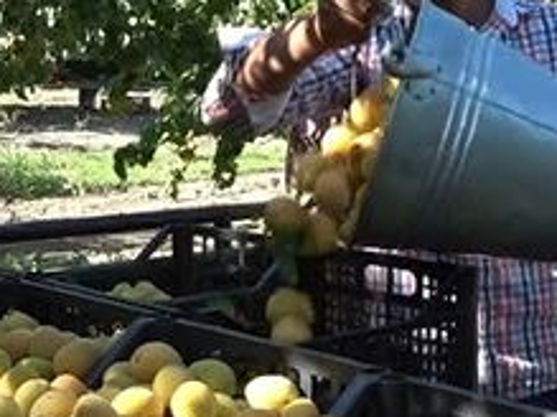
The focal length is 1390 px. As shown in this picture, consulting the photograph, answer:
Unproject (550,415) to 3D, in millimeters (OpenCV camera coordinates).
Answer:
(291, 223, 1471)

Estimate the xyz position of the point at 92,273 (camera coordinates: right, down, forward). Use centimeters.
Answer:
(-34, 12, 268)

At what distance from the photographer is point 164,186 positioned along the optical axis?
481 inches

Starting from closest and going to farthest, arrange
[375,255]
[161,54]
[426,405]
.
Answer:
[426,405], [375,255], [161,54]

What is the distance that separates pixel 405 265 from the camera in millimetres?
2185

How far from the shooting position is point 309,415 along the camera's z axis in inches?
66.2

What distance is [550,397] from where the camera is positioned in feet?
7.54

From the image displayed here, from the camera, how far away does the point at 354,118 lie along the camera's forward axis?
6.66 ft

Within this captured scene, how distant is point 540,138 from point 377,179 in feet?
0.75

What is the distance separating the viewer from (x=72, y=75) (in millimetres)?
19149

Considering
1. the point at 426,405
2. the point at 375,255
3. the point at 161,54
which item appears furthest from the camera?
the point at 161,54

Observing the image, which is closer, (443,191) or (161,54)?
(443,191)

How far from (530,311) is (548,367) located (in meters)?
0.10

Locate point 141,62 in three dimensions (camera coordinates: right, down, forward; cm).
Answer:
(-53, -57, 558)

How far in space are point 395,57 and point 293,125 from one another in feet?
2.38

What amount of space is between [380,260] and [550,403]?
0.39 metres

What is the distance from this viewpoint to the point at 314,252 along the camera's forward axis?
2.19 metres

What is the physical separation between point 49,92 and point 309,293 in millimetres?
23355

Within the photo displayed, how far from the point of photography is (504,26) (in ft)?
7.32

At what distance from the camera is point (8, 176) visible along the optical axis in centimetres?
1277

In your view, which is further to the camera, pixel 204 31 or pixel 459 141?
pixel 204 31

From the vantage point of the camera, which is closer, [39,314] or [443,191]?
[443,191]

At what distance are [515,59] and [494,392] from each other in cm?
68
